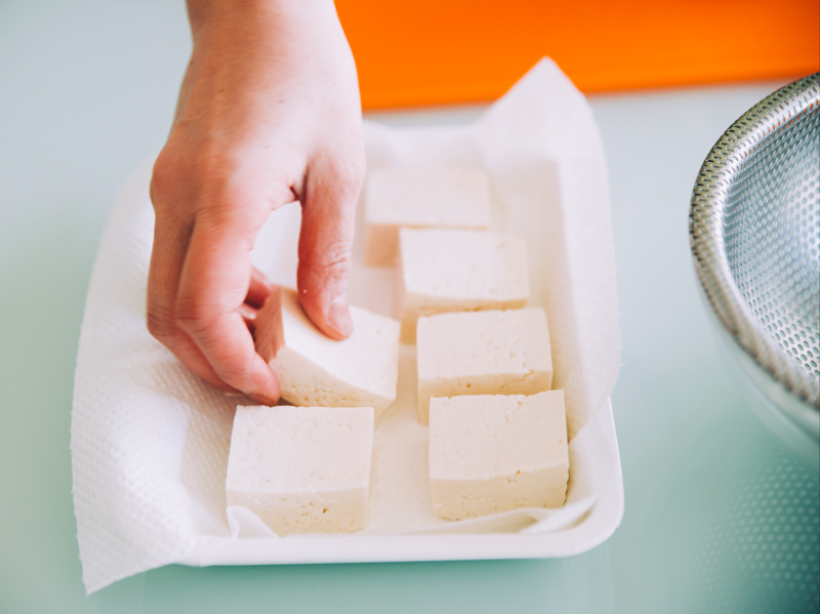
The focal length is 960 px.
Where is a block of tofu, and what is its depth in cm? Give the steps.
Pixel: (301, 466)
Endpoints: (228, 457), (369, 475)
Apparent size = √((369 - 228)² + (475 - 457)²) = 142 px
Physical size ≈ 4.0 cm
Distance = focal length · physical size / apparent size = 960 · 4.0 / 142 = 27.0 cm
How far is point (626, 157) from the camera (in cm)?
35.6
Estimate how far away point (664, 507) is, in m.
0.267
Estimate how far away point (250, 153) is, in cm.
24.7
